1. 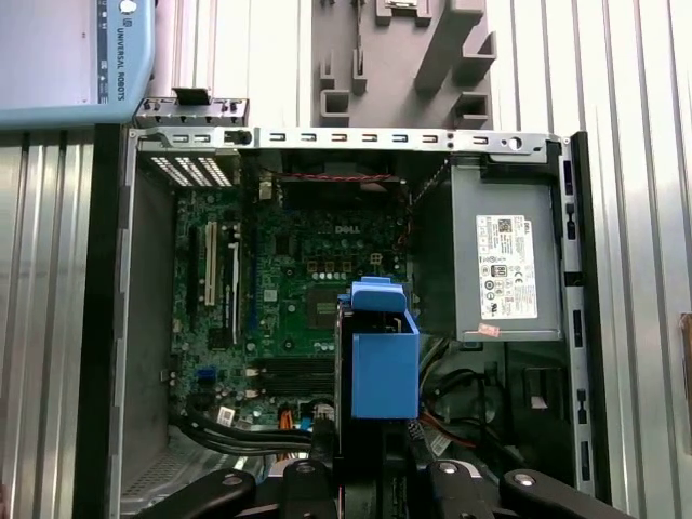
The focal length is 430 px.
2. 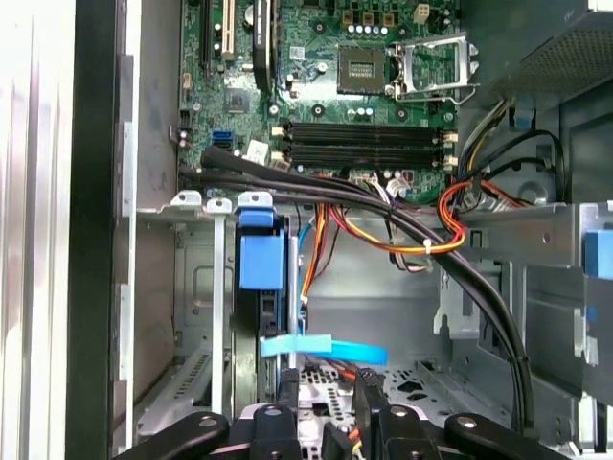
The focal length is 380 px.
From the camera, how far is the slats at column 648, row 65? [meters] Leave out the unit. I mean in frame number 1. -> 0.515
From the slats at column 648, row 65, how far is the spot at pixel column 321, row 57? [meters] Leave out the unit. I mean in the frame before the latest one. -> 0.397
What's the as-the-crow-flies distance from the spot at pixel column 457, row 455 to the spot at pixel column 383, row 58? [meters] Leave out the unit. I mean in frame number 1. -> 0.432
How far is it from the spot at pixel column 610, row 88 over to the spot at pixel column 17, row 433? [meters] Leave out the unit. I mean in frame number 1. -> 0.765
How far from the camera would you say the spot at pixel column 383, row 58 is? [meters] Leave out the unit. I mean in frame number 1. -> 0.490
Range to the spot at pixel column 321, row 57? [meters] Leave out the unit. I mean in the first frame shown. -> 0.483
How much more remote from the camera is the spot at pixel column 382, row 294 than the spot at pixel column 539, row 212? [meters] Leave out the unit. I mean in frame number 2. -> 0.131
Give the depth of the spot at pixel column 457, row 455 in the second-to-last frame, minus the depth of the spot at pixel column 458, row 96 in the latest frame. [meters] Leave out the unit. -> 0.073
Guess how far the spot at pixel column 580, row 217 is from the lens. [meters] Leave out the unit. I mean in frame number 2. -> 0.196
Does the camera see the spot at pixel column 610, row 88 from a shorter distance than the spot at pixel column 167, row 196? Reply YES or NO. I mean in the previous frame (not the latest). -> NO.
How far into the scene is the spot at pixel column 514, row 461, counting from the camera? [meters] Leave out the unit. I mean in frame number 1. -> 0.379
